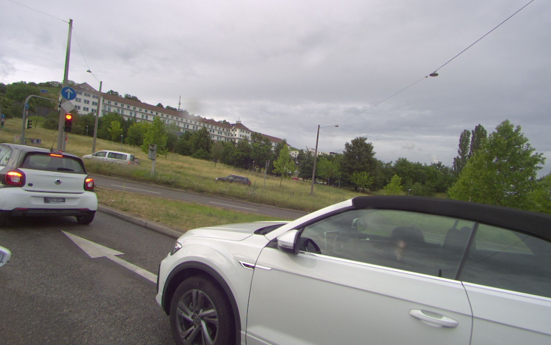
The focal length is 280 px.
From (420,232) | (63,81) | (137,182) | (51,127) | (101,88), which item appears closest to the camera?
(420,232)

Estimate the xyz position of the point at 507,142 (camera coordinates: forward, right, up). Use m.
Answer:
(25.27, 20.60, 3.25)

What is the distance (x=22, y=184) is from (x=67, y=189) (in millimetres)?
695

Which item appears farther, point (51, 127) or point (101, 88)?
point (51, 127)

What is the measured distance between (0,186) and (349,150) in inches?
3017

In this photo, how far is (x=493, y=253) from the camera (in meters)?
2.48

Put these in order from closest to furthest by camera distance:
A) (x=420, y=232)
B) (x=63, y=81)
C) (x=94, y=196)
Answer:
(x=420, y=232) → (x=94, y=196) → (x=63, y=81)

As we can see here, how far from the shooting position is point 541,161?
78.8 feet

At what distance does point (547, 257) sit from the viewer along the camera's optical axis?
7.65 feet

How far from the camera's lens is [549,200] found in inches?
2213

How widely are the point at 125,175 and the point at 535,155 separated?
3432 centimetres

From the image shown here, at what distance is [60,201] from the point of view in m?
5.57

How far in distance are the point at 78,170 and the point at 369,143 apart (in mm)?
79233

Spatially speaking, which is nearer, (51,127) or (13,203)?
(13,203)

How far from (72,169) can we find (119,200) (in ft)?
9.84

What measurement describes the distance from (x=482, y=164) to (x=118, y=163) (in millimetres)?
33117

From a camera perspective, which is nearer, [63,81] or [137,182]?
[137,182]

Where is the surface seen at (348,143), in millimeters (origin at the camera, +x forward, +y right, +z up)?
(77620, 19751, 9553)

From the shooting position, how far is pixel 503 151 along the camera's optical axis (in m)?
26.0

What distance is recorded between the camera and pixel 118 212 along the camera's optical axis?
25.2ft

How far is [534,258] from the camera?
2.25m

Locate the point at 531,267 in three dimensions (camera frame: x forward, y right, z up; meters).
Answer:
(2.33, 2.09, -0.69)

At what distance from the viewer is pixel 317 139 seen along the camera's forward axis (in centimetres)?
4322
